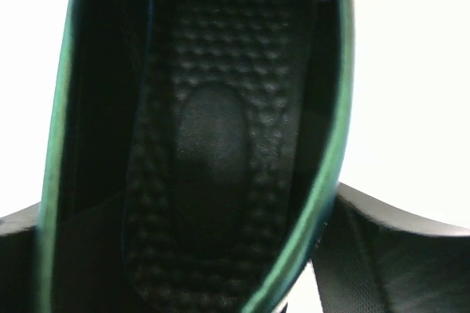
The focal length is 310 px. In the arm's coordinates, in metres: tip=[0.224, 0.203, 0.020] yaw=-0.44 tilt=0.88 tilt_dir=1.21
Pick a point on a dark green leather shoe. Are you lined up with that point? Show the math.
Dark green leather shoe: pixel (203, 98)
Spot straight below the gripper: (209, 166)
Offset right in the image ≈ 0.002 m
Offset up in the image ≈ 0.029 m
Image right, in the arm's axes = (cos(yaw), sin(yaw)) = (cos(-0.44), sin(-0.44)) = (0.905, -0.426)
Image up, in the arm's axes = (-sin(yaw), cos(yaw)) = (0.426, 0.905)
Move = offset right * image right + offset up * image up = 0.002 * (0.905, -0.426) + 0.029 * (0.426, 0.905) = (0.014, 0.025) m
Target = tip + move = (0.224, 0.203) + (0.014, 0.025) = (0.238, 0.228) m
Length of the move = sqrt(0.014^2 + 0.025^2) = 0.029 m
Lined up (within 0.02 m)? 0.029 >= 0.02, so no
